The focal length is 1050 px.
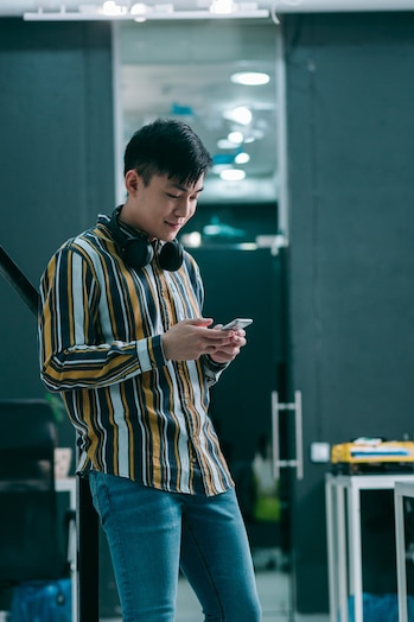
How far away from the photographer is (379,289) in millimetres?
5854

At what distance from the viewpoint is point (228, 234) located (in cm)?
620

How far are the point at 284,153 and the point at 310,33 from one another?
0.68 metres

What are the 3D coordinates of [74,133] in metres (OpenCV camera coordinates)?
(-0.74, -0.99, 5.90)

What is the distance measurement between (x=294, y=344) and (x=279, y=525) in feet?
4.20

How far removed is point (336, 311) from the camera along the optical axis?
583cm

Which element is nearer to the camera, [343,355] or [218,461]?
[218,461]

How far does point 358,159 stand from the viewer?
5.92 m

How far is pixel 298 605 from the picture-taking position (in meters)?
5.63

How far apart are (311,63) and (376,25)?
429mm

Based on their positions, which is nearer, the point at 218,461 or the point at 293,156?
the point at 218,461

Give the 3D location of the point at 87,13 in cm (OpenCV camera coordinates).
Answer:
(-58, -144, 515)

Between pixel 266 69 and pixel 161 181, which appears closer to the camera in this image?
pixel 161 181

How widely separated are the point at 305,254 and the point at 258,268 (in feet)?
3.76

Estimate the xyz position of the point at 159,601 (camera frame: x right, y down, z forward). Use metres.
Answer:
(-0.08, 0.50, 1.79)

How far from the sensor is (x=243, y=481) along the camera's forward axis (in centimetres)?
690

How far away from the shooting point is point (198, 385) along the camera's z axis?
6.62ft

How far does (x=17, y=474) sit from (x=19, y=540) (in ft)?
0.83

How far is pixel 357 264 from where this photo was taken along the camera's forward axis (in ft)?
19.2

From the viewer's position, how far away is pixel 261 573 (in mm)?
6648

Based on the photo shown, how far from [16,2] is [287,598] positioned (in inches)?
140
